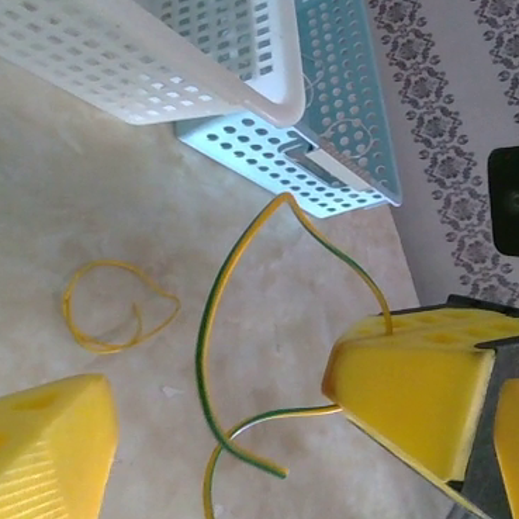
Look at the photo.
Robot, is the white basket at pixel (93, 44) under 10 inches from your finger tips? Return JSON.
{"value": true}

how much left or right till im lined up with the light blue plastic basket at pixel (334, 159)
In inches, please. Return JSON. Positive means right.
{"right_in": 0.8}

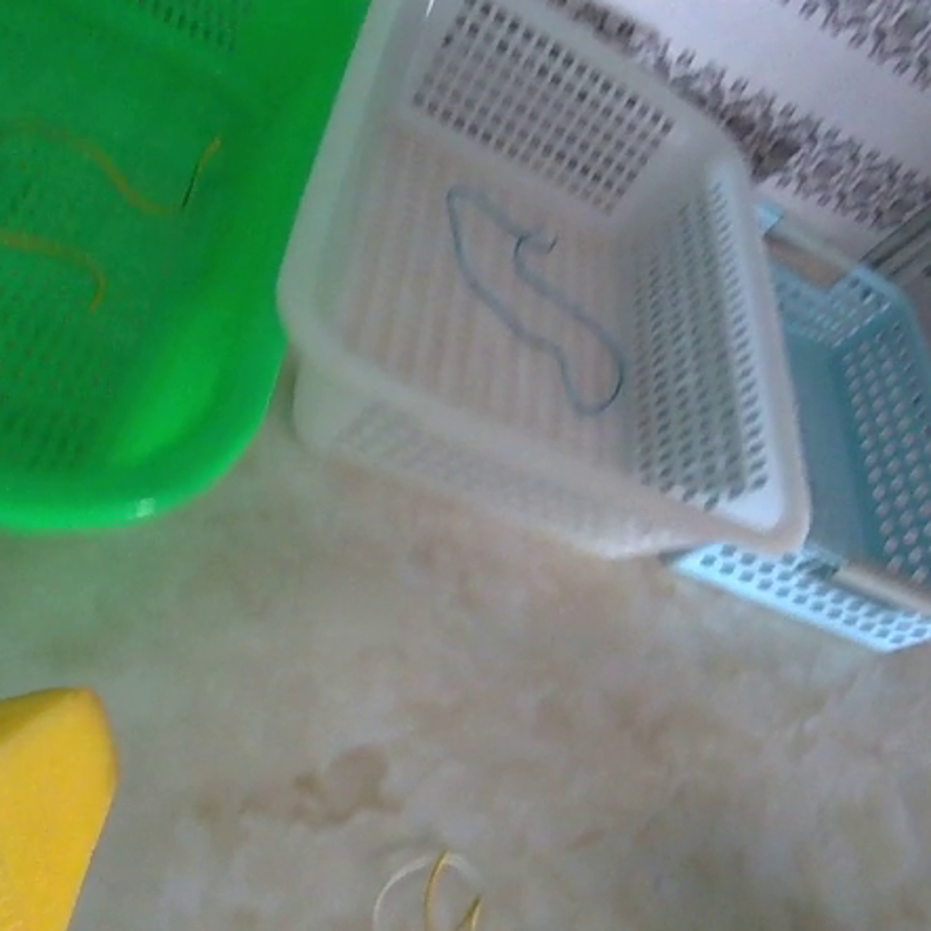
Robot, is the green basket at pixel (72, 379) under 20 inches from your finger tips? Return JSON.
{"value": true}

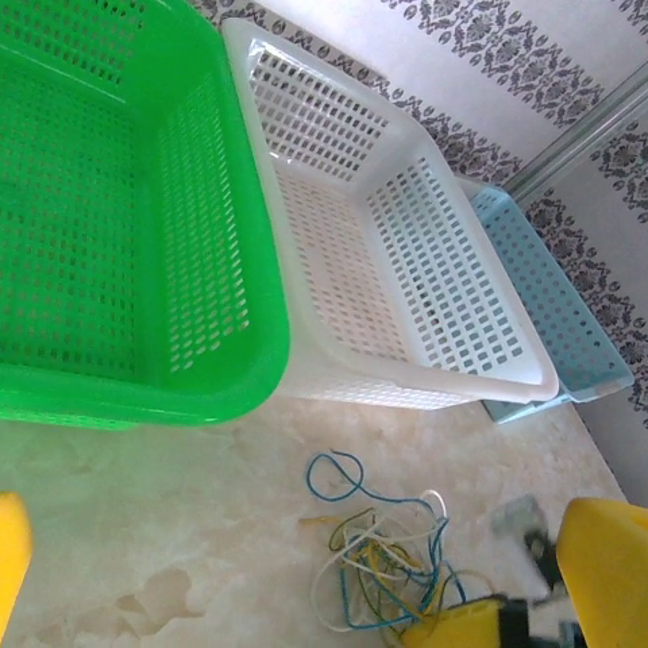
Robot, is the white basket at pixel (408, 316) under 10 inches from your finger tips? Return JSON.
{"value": false}

